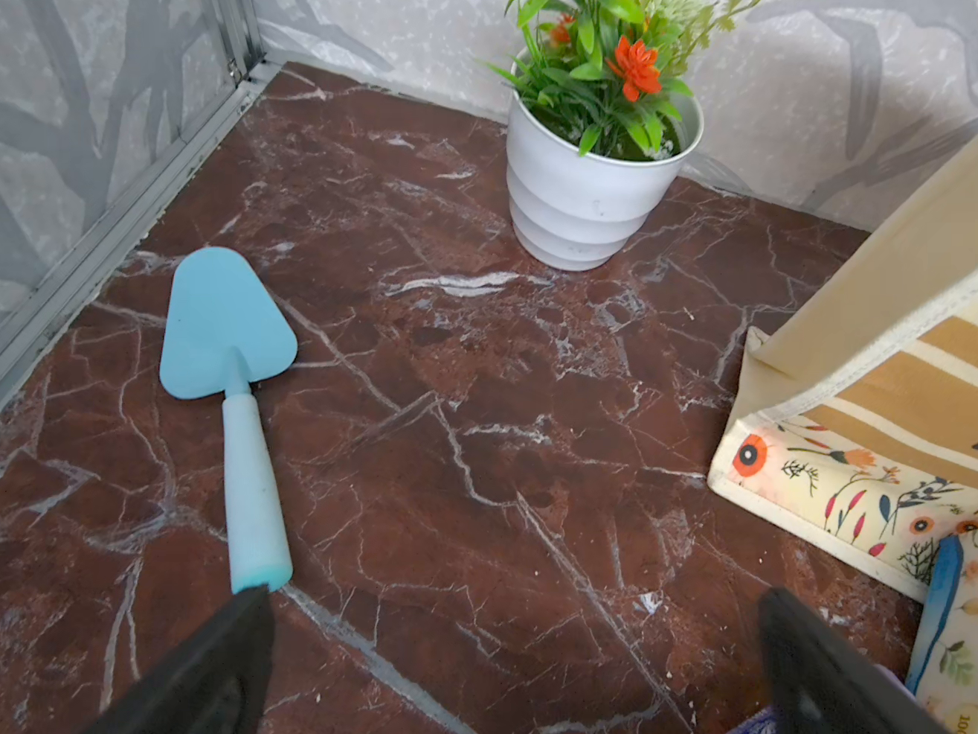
<question>What is the fingertip distance to the blue shovel at column 230, row 331?</question>
<answer>27.9 cm</answer>
